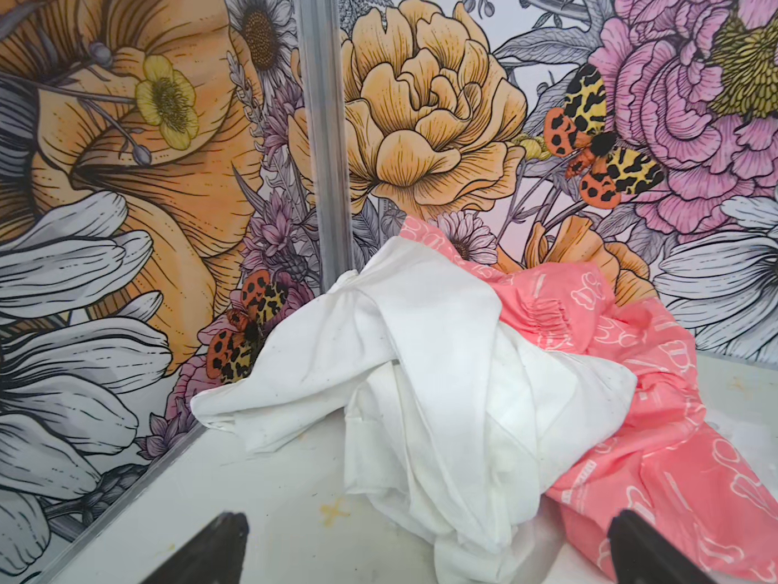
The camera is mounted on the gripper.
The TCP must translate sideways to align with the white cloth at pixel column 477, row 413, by one inch to the right.
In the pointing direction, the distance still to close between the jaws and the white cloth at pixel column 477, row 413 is four inches.
